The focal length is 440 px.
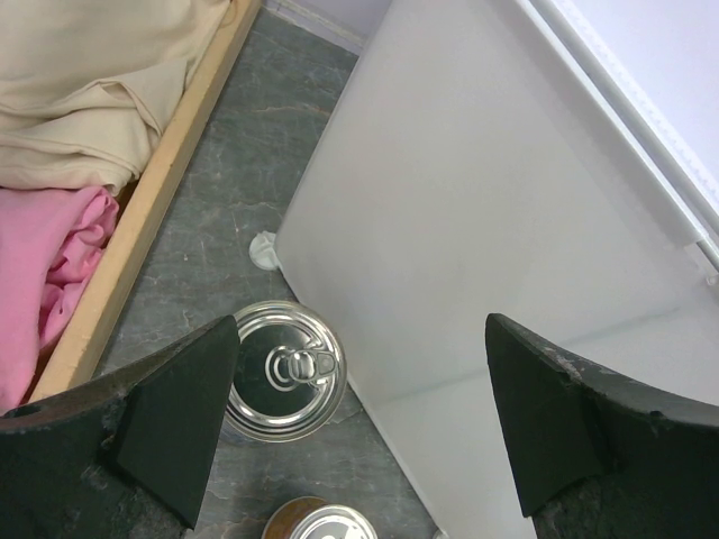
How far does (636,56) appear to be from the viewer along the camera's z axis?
0.506 ft

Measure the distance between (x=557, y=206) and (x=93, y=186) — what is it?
31.1cm

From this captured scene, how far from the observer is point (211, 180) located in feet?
1.356

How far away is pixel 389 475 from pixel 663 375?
269 millimetres

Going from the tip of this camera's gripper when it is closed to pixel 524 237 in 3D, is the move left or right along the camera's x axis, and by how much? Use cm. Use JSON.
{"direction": "right", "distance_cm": 6.8}

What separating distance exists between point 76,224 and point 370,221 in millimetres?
206

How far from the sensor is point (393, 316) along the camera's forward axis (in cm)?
28.3

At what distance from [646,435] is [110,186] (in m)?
0.361

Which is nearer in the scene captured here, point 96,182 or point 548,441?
point 548,441

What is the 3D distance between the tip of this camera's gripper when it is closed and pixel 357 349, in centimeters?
19.8

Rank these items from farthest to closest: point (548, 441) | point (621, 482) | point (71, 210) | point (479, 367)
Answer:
point (71, 210), point (479, 367), point (548, 441), point (621, 482)

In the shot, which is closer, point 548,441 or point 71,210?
point 548,441

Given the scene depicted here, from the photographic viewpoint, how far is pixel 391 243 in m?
0.254

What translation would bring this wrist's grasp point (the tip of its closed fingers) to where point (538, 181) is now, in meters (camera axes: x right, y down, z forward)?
(0.068, -0.053, 0.018)

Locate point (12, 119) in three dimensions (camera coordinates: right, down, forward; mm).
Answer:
(-248, -105, 304)

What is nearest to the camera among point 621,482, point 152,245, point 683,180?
point 621,482

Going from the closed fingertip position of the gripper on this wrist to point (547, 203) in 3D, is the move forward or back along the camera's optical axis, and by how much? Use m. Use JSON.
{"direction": "forward", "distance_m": 0.019}

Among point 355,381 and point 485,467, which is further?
point 355,381

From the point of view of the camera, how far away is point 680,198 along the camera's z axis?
135 mm

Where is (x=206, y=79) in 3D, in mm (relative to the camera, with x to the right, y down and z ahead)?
(-147, -174, 399)

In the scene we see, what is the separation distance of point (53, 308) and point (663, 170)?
33.4 cm

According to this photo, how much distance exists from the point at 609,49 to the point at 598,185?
4.6 cm

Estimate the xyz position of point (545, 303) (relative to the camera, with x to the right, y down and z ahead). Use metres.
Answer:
(0.077, 0.015, 0.188)

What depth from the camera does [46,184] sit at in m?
0.304

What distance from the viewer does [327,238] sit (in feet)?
1.012

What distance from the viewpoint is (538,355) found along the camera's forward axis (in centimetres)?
10.3

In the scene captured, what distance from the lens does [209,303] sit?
0.369 m
